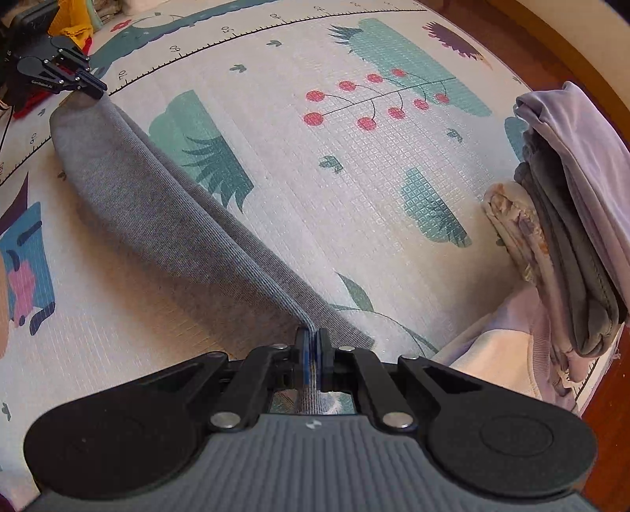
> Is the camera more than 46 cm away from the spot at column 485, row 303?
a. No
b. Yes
a. No
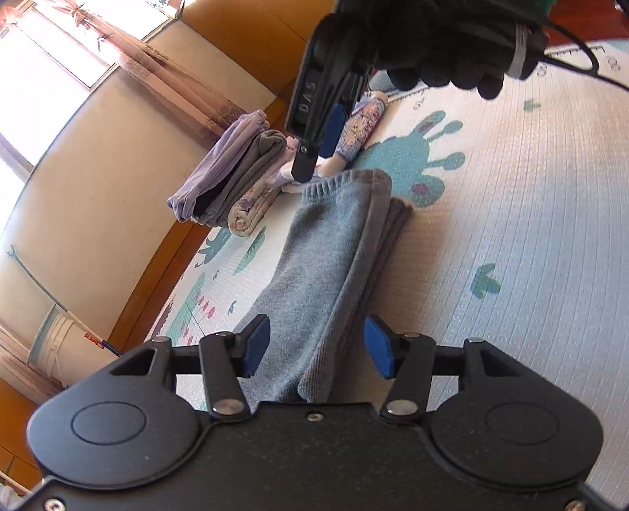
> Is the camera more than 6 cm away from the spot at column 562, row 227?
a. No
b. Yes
b. Yes
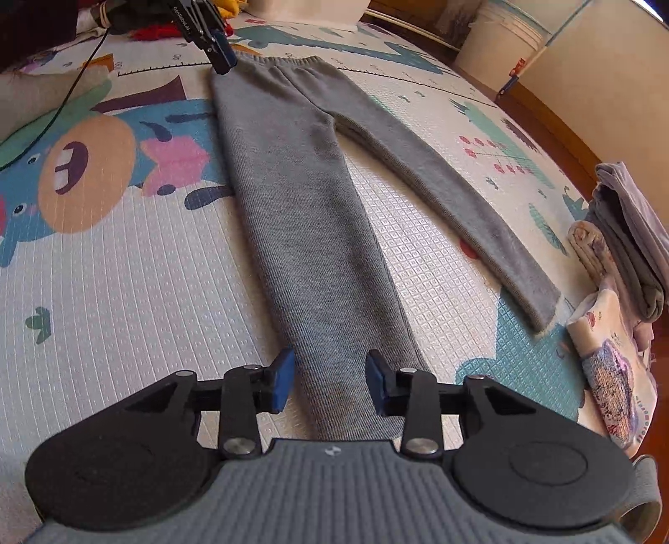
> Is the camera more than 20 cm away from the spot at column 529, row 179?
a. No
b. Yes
b. Yes
